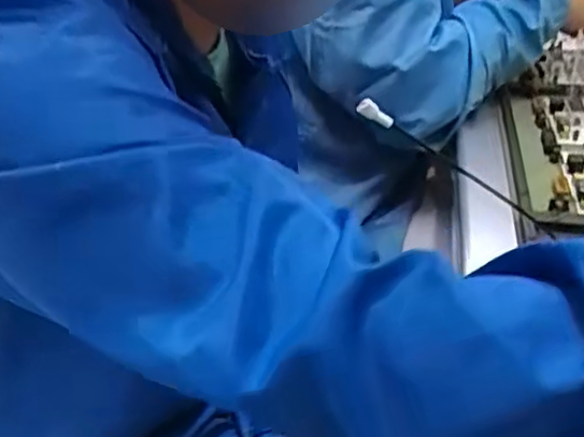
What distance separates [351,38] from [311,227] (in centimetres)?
54.0

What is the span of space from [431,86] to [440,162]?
4.32 inches

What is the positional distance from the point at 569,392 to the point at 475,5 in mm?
720

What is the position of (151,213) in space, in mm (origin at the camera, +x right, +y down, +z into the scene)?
(-72, -2, 346)

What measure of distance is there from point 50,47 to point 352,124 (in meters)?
0.559

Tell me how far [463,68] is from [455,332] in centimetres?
59.2

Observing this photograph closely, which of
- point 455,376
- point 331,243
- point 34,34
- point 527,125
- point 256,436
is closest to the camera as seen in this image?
point 455,376

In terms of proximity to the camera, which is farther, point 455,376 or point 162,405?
point 162,405

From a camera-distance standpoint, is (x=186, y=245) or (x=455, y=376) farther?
(x=186, y=245)

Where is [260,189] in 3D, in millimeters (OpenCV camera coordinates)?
(-16, -14, 351)

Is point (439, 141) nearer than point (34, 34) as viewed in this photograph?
No

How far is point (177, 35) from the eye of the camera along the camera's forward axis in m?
0.492

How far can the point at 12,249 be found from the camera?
39.5cm

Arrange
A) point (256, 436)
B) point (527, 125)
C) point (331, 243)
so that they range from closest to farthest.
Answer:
point (331, 243), point (256, 436), point (527, 125)

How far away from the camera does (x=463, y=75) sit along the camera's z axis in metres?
0.816

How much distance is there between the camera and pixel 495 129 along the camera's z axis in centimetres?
81.2

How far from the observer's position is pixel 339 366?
0.294 m

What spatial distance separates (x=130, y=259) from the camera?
34.9cm

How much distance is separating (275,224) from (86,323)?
0.135 m

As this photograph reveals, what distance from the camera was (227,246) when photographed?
1.123 feet

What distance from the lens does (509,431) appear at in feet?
0.885

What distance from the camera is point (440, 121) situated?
841mm

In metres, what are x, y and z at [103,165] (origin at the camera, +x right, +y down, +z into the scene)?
(-0.097, -0.027, 0.352)
